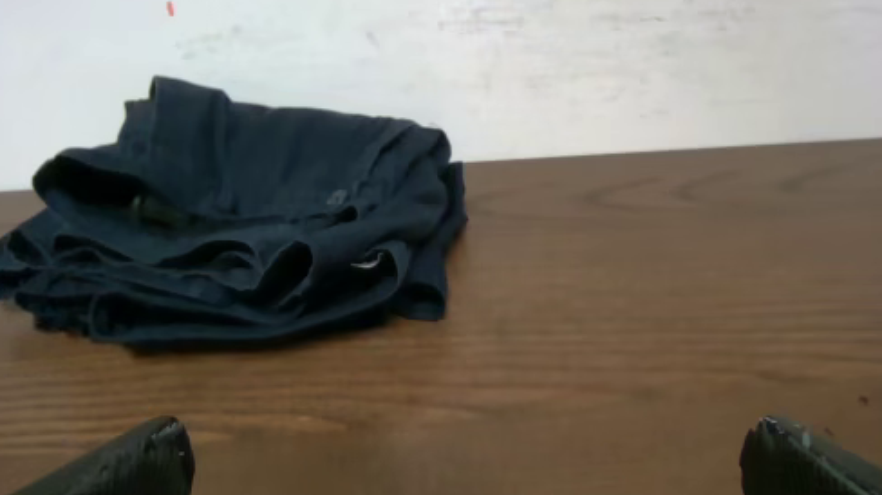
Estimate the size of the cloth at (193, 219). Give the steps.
Real size ≈ 25.6 cm
Endpoints: (36, 192), (444, 264)
Size in the image = √((444 - 36)² + (264 - 192)²) = 414 px
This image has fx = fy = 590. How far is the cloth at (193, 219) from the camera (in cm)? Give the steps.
Depth = focal length × real size / size in the image = 590 × 25.6 / 414 = 36.5 cm
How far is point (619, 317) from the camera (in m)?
0.394
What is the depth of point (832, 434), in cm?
30.5
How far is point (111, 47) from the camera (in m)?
0.532
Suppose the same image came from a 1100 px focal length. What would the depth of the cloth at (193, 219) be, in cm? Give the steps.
Depth = focal length × real size / size in the image = 1100 × 25.6 / 414 = 68.0 cm
